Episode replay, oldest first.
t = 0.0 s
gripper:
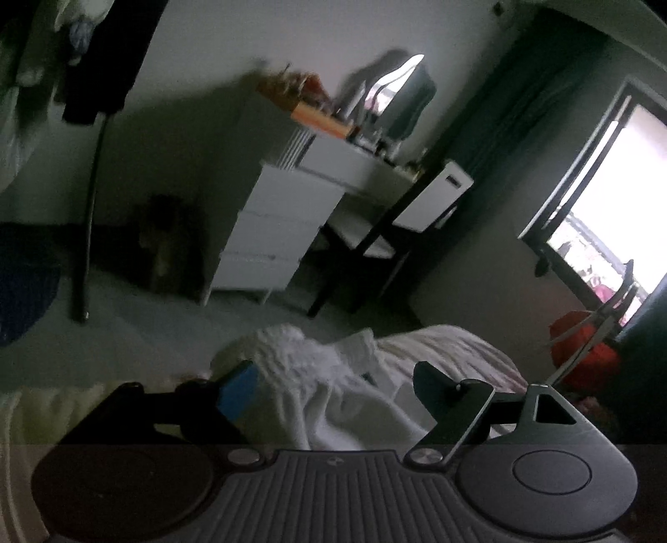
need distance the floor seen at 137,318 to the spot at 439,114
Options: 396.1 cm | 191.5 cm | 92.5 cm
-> 191.5 cm
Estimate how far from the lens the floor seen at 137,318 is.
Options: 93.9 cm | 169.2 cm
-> 93.9 cm
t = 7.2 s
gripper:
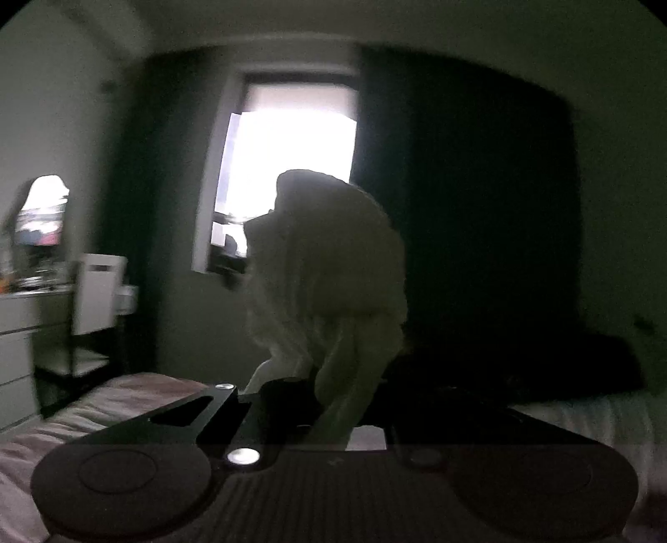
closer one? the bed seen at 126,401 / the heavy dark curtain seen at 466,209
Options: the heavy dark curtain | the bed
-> the bed
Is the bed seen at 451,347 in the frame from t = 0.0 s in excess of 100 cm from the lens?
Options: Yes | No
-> No
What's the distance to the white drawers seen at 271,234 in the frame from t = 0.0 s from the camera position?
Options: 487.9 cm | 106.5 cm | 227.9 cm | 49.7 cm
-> 106.5 cm
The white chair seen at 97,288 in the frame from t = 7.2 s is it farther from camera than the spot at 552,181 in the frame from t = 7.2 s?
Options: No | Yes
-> No
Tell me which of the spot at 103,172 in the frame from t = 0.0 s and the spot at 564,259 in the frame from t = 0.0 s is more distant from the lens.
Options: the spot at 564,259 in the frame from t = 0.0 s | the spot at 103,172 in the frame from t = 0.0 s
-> the spot at 564,259 in the frame from t = 0.0 s
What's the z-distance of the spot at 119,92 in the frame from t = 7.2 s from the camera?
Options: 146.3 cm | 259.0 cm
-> 146.3 cm
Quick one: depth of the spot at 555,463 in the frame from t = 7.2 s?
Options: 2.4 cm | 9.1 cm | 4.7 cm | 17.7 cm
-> 4.7 cm
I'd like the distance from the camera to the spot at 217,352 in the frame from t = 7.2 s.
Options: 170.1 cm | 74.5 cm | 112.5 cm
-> 170.1 cm
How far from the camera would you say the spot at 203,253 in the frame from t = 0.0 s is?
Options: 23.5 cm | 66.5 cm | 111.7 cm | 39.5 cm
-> 111.7 cm
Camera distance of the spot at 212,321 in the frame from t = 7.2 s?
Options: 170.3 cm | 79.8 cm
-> 170.3 cm
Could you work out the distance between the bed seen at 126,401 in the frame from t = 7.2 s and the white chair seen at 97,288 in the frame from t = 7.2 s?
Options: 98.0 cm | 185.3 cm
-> 98.0 cm
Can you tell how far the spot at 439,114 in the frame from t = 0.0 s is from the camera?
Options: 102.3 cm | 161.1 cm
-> 161.1 cm
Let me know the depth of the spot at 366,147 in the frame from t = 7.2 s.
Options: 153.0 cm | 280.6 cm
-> 153.0 cm
